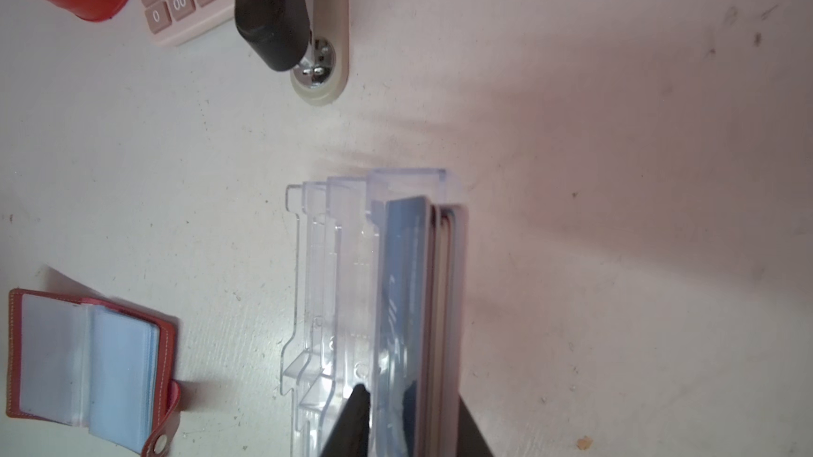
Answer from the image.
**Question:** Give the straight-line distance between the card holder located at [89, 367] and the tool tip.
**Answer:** I'd put it at 30.2 cm.

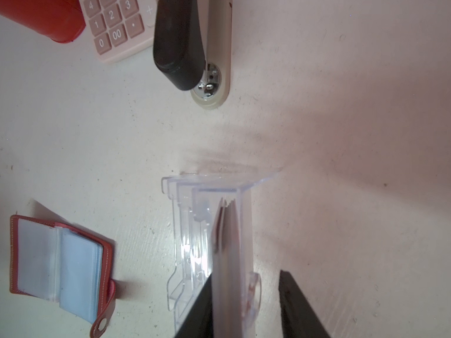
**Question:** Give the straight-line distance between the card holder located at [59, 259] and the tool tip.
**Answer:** I'd put it at 29.1 cm.

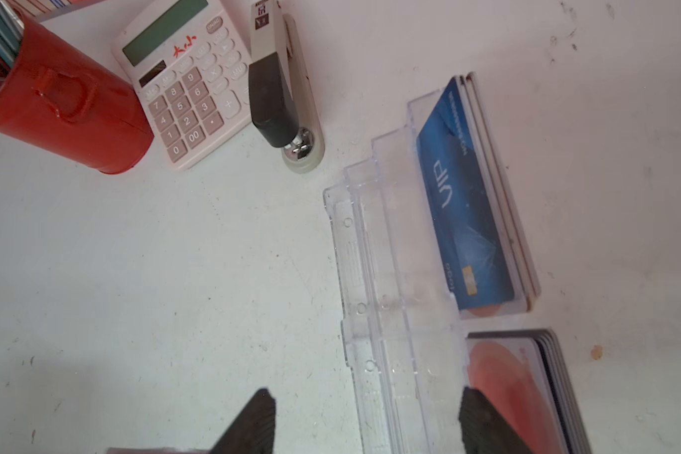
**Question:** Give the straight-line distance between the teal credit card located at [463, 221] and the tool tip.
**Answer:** I'd put it at 7.9 cm.

